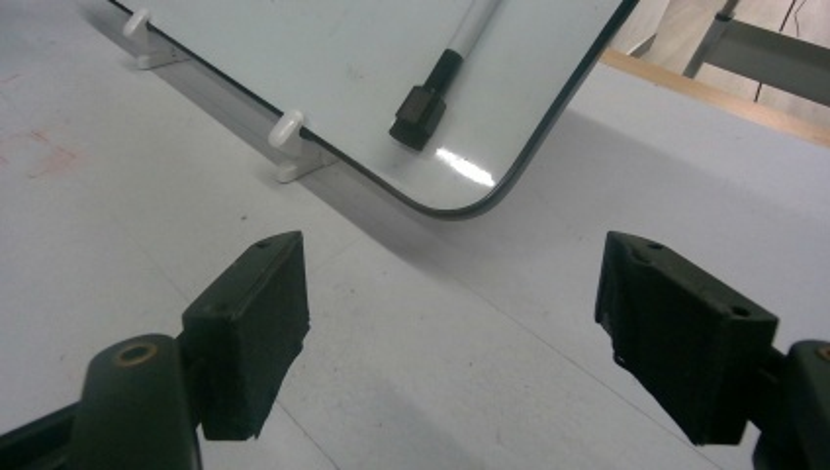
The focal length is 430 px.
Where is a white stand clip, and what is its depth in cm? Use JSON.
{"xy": [306, 157], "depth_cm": 23.5}
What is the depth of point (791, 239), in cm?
24.8
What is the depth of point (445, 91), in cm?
19.1
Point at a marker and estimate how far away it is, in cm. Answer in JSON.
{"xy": [419, 112], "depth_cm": 18.3}
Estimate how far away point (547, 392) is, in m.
0.17
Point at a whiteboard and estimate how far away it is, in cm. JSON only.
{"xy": [329, 57], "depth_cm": 22.3}
